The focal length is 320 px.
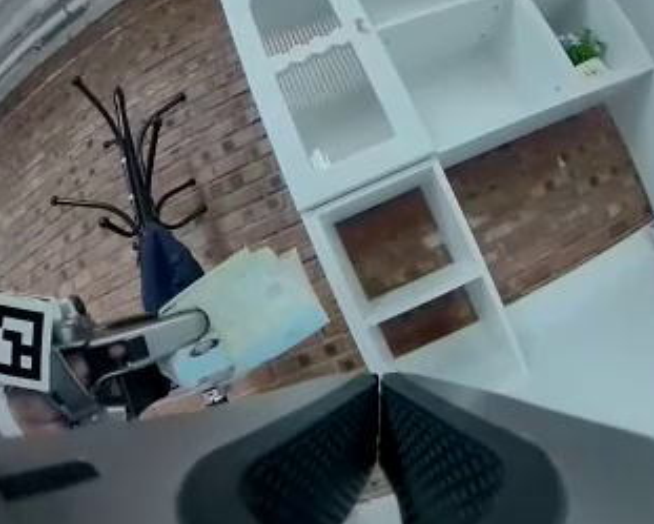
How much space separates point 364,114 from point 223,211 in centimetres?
58.3

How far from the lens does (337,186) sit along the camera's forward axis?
24.06 inches

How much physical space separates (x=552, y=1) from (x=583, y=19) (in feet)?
0.402

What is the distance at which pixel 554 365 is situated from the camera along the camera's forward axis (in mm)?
640

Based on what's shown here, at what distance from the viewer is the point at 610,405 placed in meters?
0.496

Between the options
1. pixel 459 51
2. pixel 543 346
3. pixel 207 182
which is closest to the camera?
pixel 543 346

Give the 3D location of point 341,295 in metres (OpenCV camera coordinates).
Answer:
(0.028, 0.068, 0.638)

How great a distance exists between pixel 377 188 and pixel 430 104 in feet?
1.329

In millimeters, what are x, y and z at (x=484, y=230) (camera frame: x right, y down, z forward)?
(470, -88, 871)

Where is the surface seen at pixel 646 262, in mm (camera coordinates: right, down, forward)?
(961, 31, 680)

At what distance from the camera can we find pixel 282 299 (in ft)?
0.931

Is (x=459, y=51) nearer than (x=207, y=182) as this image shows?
Yes

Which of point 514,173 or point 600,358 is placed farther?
point 514,173

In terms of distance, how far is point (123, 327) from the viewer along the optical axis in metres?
0.264

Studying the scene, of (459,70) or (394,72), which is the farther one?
(459,70)

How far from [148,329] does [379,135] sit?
52.6 cm

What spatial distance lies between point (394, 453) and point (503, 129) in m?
0.718

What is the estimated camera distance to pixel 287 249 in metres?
0.972

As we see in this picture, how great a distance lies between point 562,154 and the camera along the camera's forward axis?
0.821 meters

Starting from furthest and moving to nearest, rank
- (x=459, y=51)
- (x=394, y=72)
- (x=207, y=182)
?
(x=207, y=182) > (x=459, y=51) > (x=394, y=72)

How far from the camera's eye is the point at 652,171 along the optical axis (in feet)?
2.109

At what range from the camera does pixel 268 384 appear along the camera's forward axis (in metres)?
1.005

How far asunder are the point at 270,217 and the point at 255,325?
729 millimetres
